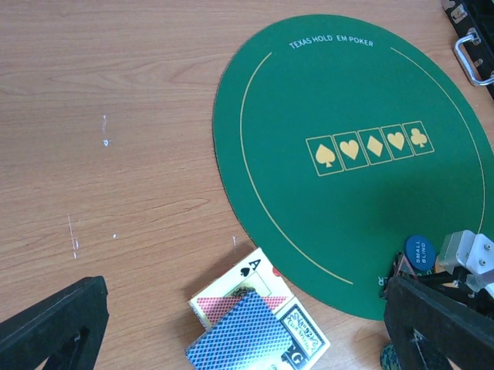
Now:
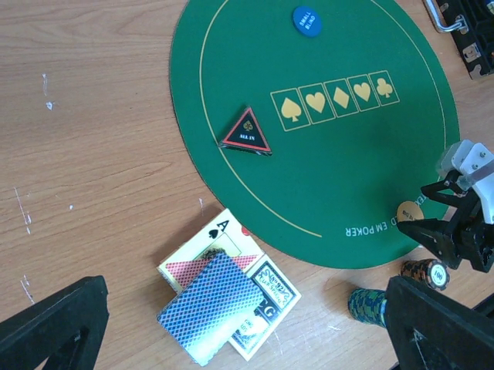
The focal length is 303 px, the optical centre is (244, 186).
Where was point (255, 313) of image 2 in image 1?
[282, 358]
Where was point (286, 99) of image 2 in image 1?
[321, 145]
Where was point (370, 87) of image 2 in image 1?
[404, 137]
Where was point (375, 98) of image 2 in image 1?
[409, 147]
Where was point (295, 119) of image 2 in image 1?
[329, 165]
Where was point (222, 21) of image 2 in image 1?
[263, 72]
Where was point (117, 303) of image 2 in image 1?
[147, 334]
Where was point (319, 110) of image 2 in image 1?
[353, 157]
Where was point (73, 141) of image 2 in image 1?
[123, 175]
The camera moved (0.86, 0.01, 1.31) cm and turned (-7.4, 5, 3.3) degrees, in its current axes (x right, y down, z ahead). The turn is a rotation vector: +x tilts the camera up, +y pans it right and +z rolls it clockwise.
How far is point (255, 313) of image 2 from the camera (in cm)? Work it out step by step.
Same point in image 1: (282, 358)
Lens distortion: small
Corrected for the turn = (282, 358) rotated by (7.4, -5, -3.3) degrees = (262, 307)
Shift in x = 262 - 255 = 7 px, too small to triangulate
Depth ≈ 31.3 cm
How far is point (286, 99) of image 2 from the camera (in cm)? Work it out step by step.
Same point in image 1: (321, 145)
Lens distortion: small
Corrected for the turn = (321, 145) rotated by (7.4, -5, -3.3) degrees = (291, 102)
Shift in x = 291 - 286 = 5 px, too small to triangulate
Depth ≈ 40.3 cm
